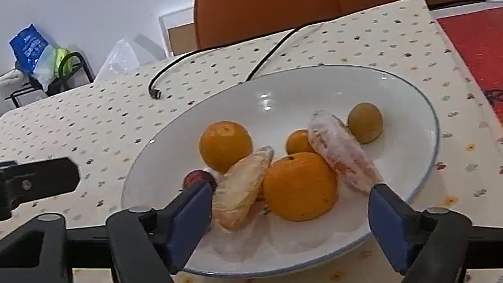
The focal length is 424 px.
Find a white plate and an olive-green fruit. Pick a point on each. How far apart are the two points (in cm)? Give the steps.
White plate: at (389, 78), depth: about 29.6 cm
Olive-green fruit: at (365, 122), depth: about 28.2 cm
Gap across the image: about 3.6 cm
Depth gap = 29.6 - 28.2 = 1.4 cm
Total distance = sqrt(gap across the image^2 + depth gap^2) = sqrt(3.6^2 + 1.4^2) = 3.9 cm
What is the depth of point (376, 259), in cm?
20.9
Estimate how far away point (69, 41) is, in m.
1.886
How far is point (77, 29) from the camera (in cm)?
185.6
